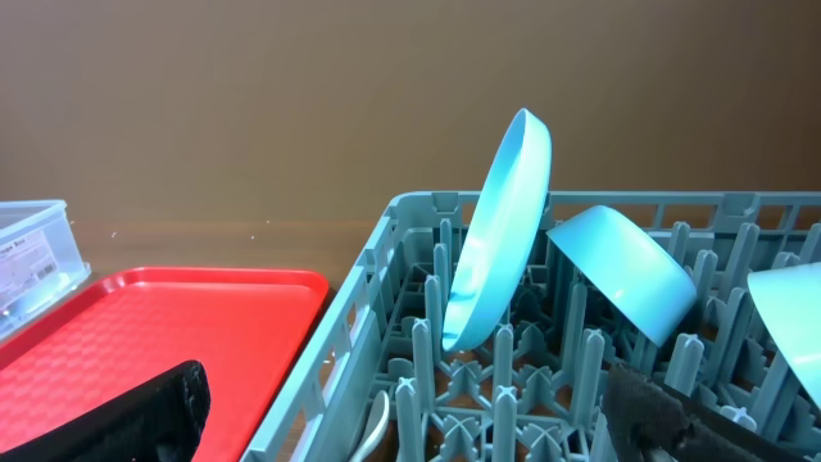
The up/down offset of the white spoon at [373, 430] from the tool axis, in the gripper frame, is 0.159m down.
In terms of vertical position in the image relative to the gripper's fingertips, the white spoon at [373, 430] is further down.
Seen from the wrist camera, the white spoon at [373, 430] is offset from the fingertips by 0.022m left.
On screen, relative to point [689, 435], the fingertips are higher.
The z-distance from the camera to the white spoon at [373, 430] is 0.268m.
